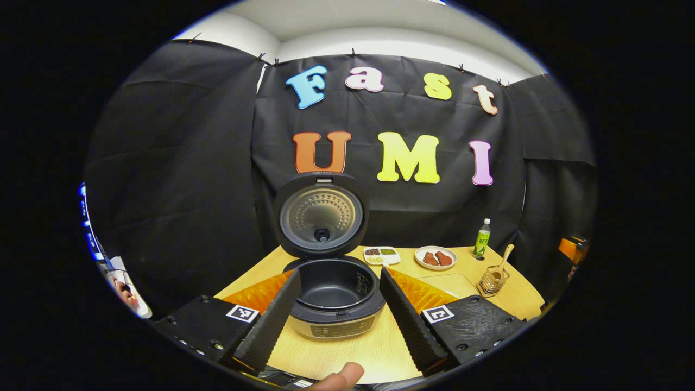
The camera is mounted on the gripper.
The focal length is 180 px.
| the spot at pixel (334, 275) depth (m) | 0.401 |
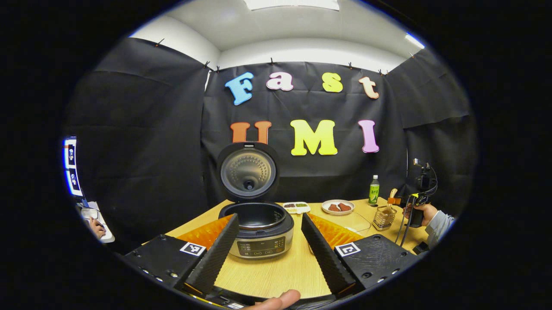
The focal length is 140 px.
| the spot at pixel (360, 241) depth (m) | 0.065 |
